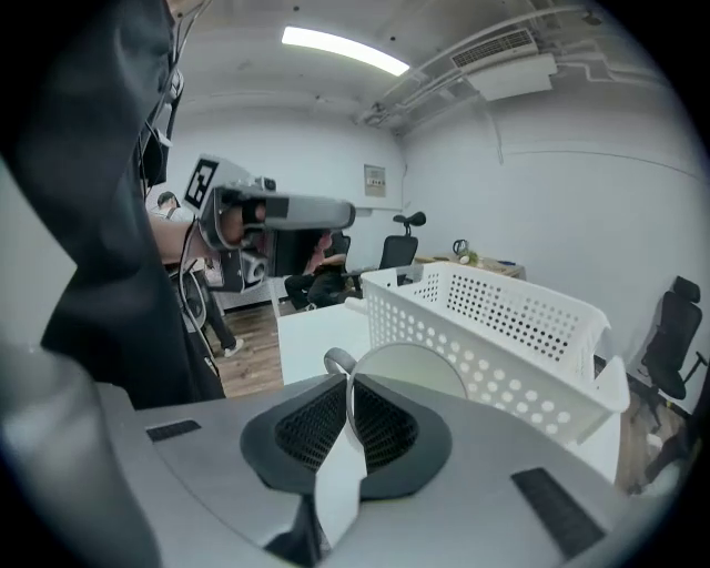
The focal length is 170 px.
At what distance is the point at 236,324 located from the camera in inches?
76.45

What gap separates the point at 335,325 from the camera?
0.537 meters

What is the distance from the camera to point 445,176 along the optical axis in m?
2.150

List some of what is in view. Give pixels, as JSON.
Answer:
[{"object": "basket", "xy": [521, 323]}]

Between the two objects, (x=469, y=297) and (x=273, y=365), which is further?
(x=273, y=365)

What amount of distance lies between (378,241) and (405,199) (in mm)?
1021

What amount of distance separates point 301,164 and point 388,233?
6.446 ft

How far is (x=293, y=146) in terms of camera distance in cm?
190.5

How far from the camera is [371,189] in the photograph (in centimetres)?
265.7

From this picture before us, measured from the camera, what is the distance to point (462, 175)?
1.916 m

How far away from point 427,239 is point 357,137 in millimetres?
2151

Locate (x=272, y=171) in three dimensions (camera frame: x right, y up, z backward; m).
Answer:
(-1.110, 1.630, -1.913)

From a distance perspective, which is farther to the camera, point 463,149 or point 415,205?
point 415,205

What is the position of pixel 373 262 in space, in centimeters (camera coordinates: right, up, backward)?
(40.6, 50.8, -319.5)

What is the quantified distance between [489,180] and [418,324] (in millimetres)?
2698

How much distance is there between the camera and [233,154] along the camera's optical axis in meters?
1.591

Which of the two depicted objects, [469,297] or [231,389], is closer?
[469,297]

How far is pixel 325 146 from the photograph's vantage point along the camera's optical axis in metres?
2.097
